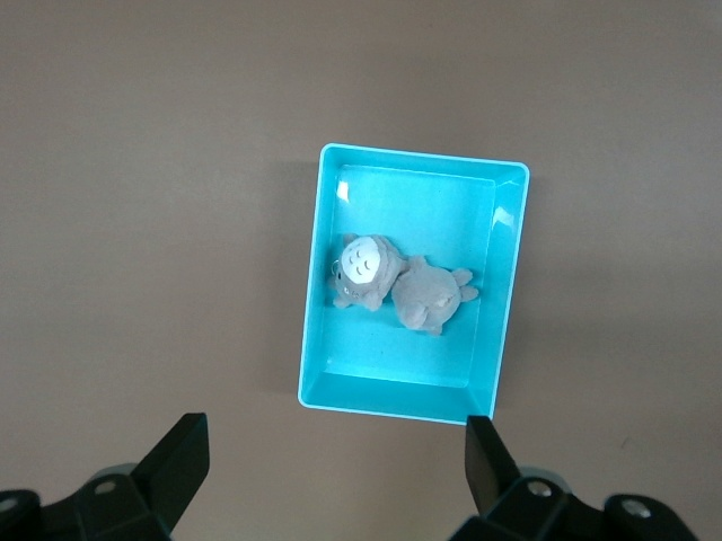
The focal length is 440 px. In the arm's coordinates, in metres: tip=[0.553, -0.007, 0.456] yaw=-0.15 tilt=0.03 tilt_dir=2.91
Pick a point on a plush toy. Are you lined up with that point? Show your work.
Plush toy: pixel (396, 289)
Spot straight below the gripper: (366, 298)
Offset right in the image ≈ 0.039 m
Offset up in the image ≈ 0.009 m
Image right, in the arm's axes = (cos(yaw), sin(yaw)) = (cos(-0.15), sin(-0.15)) = (0.989, -0.149)
Image up, in the arm's axes = (-sin(yaw), cos(yaw)) = (0.149, 0.989)
Move = offset right × image right + offset up × image up = 0.039 × (0.989, -0.149) + 0.009 × (0.149, 0.989) = (0.040, 0.003) m
Target = tip + move = (0.553, -0.007) + (0.040, 0.003) = (0.593, -0.004) m
Length of the move = √(0.040² + 0.003²) = 0.040 m
Lined up (within 0.02 m)? 0.040 ≥ 0.02, so no
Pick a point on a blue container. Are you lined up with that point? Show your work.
Blue container: pixel (310, 337)
Spot straight below the gripper: (366, 298)
Offset right in the image ≈ -0.071 m
Offset up in the image ≈ -0.050 m
Image right, in the arm's axes = (cos(yaw), sin(yaw)) = (cos(-0.15), sin(-0.15)) = (0.989, -0.149)
Image up, in the arm's axes = (-sin(yaw), cos(yaw)) = (0.149, 0.989)
Move = offset right × image right + offset up × image up = -0.071 × (0.989, -0.149) + (-0.050) × (0.149, 0.989) = (-0.078, -0.039) m
Target = tip + move = (0.553, -0.007) + (-0.078, -0.039) = (0.475, -0.046) m
Length of the move = √((-0.078)² + (-0.039)²) = 0.087 m
Lined up (within 0.02 m)? 0.087 ≥ 0.02, so no
